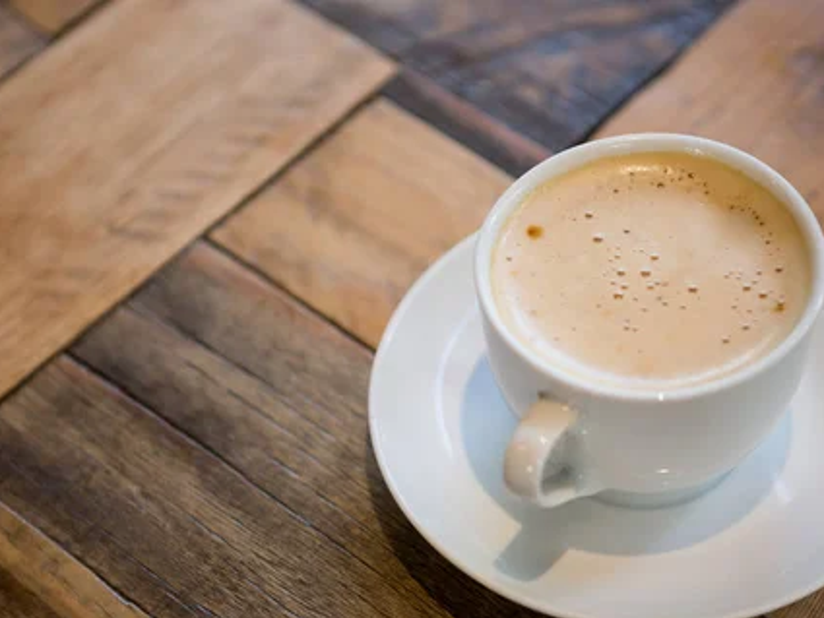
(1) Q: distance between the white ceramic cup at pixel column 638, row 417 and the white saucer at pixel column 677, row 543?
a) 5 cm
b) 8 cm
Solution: a) 5 cm
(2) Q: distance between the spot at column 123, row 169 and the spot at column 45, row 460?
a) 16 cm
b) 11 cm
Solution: b) 11 cm
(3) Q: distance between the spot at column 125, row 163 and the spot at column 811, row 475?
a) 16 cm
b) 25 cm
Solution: b) 25 cm
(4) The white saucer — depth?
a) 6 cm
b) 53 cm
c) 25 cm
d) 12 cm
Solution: b) 53 cm
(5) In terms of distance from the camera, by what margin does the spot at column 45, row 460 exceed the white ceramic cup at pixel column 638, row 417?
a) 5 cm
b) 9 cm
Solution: b) 9 cm
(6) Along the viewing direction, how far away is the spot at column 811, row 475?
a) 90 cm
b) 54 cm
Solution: b) 54 cm
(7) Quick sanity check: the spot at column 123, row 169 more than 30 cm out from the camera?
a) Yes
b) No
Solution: a) Yes
